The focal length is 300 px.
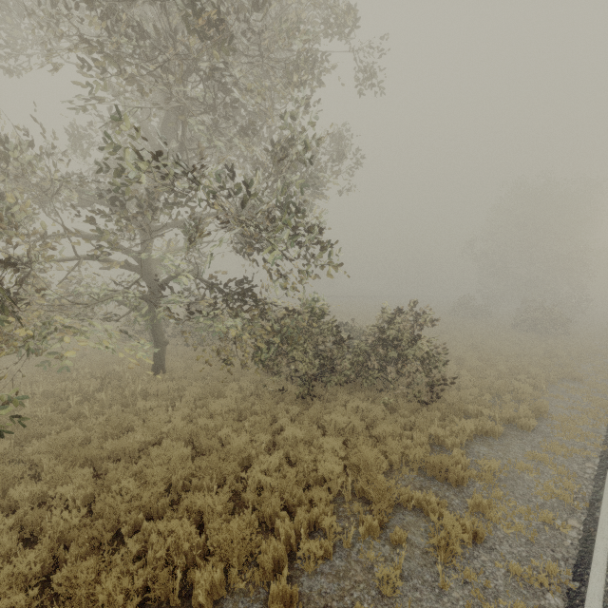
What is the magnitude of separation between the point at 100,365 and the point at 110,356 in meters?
2.40

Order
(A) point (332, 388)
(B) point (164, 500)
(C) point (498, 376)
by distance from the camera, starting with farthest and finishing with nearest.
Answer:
(C) point (498, 376), (A) point (332, 388), (B) point (164, 500)

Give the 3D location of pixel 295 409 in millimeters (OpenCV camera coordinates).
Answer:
(-261, 3424, 9828)

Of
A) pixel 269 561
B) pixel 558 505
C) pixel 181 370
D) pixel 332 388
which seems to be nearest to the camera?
pixel 269 561

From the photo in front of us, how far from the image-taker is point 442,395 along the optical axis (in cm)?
1059

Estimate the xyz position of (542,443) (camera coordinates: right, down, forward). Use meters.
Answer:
(7.02, 4.09, 8.93)

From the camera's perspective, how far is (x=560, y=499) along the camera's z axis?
6605 millimetres

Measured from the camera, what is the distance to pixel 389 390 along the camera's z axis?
1132cm

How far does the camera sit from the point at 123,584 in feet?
13.2

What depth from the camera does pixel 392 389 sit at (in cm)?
1255

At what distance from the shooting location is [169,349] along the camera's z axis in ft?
53.0

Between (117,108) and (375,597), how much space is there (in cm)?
779

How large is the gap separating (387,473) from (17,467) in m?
8.00

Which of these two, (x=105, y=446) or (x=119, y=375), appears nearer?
(x=105, y=446)

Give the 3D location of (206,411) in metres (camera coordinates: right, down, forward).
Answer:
(-3.07, 3.40, 9.59)

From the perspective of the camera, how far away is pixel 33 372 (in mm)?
11750

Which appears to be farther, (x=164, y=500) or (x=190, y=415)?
(x=190, y=415)

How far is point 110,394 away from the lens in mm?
10000

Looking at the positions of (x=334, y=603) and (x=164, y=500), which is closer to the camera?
(x=334, y=603)

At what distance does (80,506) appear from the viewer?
225 inches
